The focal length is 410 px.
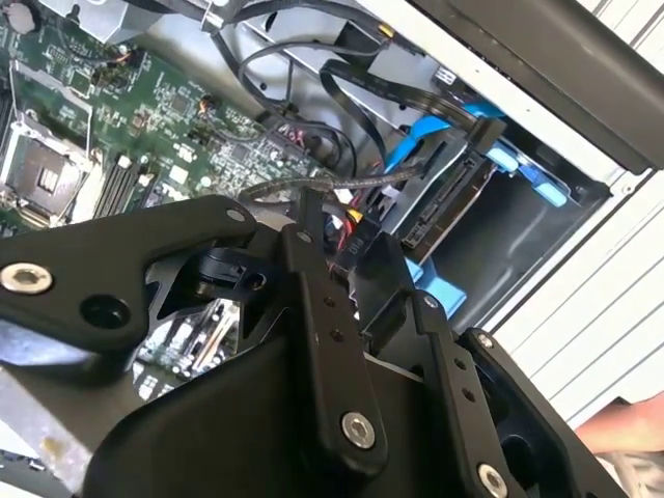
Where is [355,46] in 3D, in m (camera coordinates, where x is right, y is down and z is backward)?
(0.014, -0.113, -0.229)

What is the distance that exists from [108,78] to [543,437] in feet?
1.206

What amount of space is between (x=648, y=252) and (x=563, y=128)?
0.278 metres

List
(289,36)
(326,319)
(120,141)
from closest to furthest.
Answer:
(326,319) < (289,36) < (120,141)

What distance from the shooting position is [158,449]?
56 mm

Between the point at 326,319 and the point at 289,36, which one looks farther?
the point at 289,36

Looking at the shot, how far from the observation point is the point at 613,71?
168 millimetres

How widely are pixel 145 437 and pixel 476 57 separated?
0.175m

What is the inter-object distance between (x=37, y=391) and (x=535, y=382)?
48.2cm

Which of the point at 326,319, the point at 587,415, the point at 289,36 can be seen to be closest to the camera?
the point at 326,319

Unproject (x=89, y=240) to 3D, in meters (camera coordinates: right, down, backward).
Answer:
(-0.045, -0.001, -0.076)

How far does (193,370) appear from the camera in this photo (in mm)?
427

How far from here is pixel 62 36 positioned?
1.024ft

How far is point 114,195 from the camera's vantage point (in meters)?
0.347

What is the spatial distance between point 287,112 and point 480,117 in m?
0.197

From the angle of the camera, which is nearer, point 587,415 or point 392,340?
point 392,340

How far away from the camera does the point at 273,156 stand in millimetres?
339

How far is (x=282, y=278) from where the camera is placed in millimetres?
102

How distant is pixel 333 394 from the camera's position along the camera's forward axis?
0.226 feet

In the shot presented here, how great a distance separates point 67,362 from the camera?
2.44 inches

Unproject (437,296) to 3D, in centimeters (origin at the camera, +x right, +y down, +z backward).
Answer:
(5.9, 2.7, -22.9)

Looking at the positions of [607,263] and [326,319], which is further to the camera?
[607,263]

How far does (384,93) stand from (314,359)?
0.428 ft
